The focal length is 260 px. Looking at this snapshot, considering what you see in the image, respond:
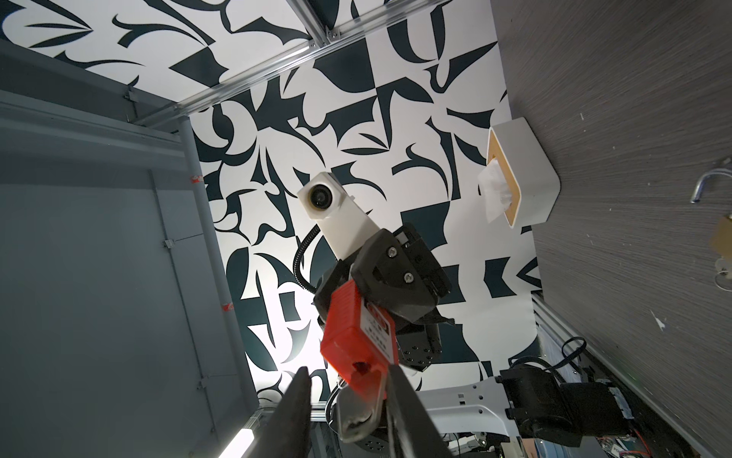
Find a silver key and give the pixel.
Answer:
[360, 412]

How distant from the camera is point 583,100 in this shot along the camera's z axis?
330 mm

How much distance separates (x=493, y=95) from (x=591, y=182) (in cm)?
38.7

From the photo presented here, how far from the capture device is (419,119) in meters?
0.69

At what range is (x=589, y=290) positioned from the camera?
403 mm

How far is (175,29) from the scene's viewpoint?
578mm

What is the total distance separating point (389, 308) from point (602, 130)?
0.36 meters

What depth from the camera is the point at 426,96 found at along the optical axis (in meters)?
0.68

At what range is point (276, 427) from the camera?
64 mm

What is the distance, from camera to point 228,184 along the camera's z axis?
34.20 inches

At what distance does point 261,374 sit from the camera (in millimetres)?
913

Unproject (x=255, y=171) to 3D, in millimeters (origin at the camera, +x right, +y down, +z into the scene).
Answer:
(-308, -186, 836)

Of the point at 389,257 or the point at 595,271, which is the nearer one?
the point at 389,257

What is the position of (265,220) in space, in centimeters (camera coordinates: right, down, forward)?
(-27.6, -3.5, 84.3)

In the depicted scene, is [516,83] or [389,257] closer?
[389,257]

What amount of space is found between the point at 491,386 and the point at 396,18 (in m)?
0.80

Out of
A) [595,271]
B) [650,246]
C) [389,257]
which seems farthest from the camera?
[595,271]

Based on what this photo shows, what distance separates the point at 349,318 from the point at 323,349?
0.02 metres
